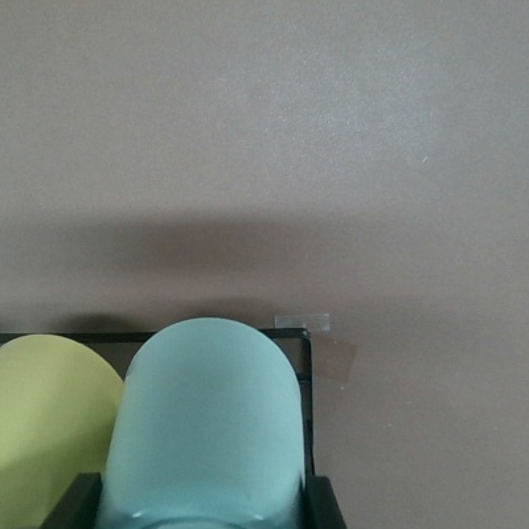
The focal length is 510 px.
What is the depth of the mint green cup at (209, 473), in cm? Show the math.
Physical size ≈ 5.7 cm
Edge pixels: (105, 473), (304, 473)
Size in the image = 304 - 105 = 199 px
Depth = focal length * physical size / size in the image = 510 * 5.7 / 199 = 14.6 cm
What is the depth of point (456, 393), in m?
0.29
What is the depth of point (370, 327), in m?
0.28
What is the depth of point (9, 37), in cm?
25.3
